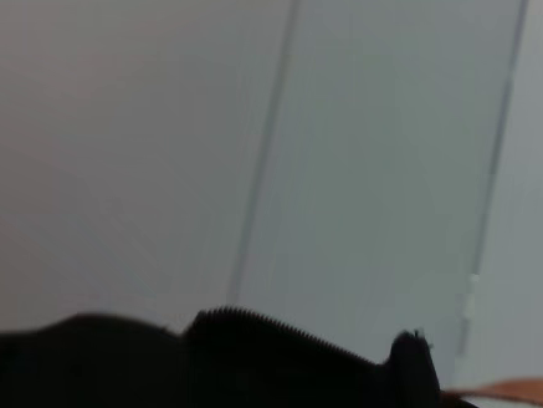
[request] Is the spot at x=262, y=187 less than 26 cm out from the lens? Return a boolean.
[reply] false
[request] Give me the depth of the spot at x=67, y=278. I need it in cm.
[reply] 46.9 cm or so.
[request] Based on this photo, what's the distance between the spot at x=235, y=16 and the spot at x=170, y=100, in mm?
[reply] The distance is about 87 mm.
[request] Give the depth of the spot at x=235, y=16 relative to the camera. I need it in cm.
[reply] It's roughly 55.2 cm from the lens.
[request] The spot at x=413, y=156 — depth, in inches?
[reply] Roughly 30.1 in.
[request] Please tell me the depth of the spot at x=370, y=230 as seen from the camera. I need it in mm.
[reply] It's 718 mm away.
